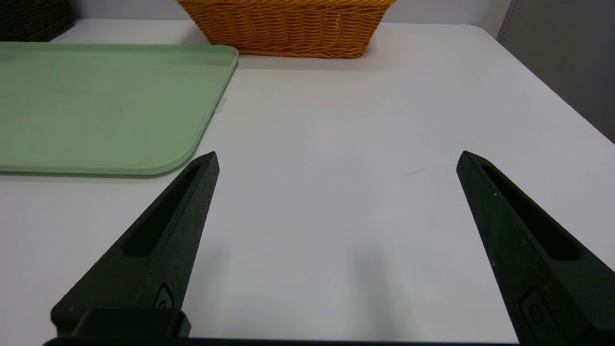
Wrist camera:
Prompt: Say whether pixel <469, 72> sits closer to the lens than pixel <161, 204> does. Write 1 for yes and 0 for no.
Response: 0

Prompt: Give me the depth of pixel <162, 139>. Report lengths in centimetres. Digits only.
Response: 29.6

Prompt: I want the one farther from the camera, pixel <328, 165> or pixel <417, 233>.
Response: pixel <328, 165>

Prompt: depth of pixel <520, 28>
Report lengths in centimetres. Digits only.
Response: 57.5

